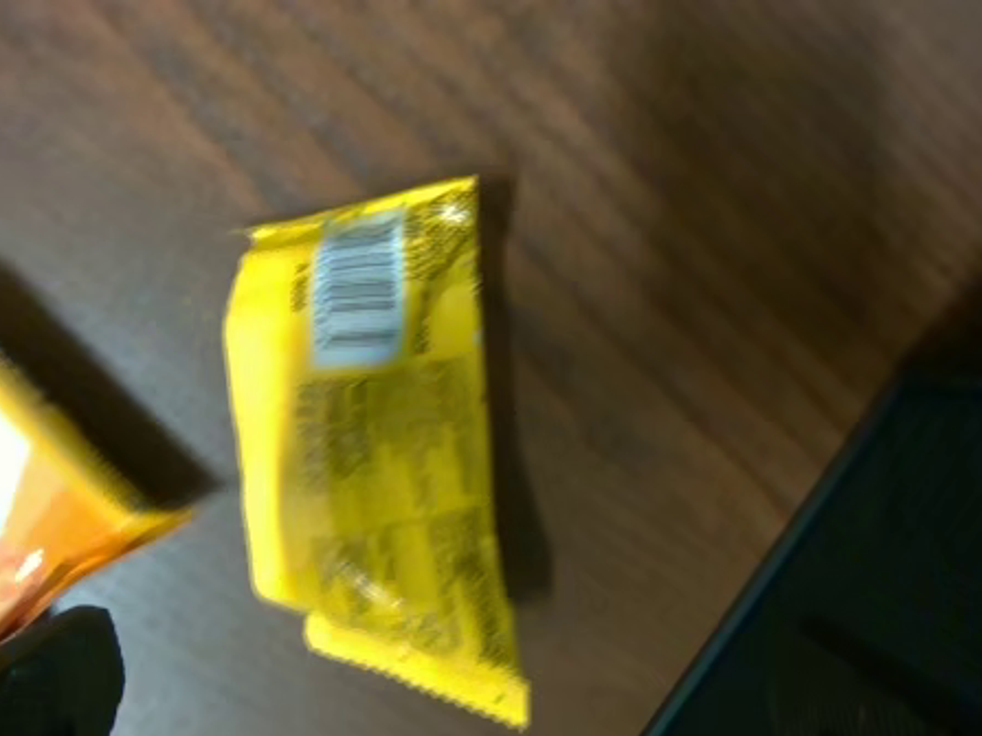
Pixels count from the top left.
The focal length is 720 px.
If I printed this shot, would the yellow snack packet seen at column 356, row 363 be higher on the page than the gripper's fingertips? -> yes
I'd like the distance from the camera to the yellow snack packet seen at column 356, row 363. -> 136 mm
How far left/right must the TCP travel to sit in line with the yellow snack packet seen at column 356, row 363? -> left: 15 mm
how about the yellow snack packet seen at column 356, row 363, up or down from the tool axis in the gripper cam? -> up
